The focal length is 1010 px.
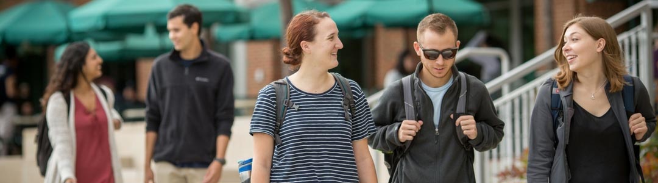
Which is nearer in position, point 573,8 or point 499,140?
point 499,140

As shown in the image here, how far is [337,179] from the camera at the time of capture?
185 inches

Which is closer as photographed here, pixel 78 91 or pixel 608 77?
pixel 608 77

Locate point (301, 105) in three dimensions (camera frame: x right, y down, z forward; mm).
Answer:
(-126, 67, 4723)

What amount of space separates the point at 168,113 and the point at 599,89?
3.11 meters

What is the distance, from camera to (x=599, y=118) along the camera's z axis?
5.11 meters

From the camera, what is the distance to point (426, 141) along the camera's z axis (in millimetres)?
5078

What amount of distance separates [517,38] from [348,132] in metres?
11.9

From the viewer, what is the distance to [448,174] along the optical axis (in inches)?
198

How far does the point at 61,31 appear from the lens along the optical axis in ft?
61.0

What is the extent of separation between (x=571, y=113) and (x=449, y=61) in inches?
26.5

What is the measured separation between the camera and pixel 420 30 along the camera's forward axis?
508 cm

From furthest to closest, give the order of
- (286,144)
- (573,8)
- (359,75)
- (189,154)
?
(359,75)
(573,8)
(189,154)
(286,144)

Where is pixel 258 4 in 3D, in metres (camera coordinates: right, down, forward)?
(-1.45, -1.79, 20.84)

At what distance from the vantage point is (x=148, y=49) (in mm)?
21672

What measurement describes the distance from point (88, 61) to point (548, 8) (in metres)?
5.69

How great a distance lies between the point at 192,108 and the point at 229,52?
16.1 meters

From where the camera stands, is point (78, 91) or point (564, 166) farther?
point (78, 91)

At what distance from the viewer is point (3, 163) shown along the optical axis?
51.4 ft

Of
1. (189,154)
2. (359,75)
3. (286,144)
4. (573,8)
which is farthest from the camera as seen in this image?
(359,75)

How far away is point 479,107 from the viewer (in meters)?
5.12

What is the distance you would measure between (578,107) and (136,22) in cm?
1024

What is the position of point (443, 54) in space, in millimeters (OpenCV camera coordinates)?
(564, -181, 4973)
